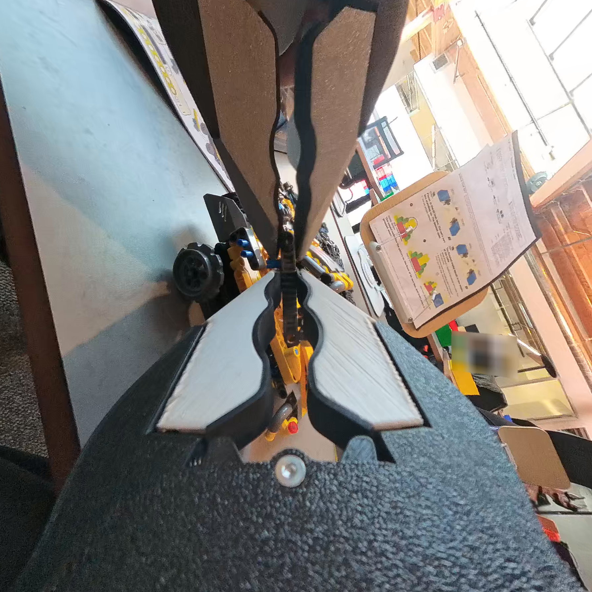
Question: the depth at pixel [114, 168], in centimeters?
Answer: I'd estimate 17.7 cm.

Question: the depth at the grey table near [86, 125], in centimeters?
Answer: I'd estimate 17.0 cm.

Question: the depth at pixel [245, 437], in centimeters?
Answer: I'd estimate 7.0 cm.

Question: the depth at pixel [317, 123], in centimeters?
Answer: I'd estimate 11.4 cm.

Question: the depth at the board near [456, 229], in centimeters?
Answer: I'd estimate 61.5 cm.

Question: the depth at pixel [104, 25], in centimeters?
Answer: I'd estimate 21.6 cm.

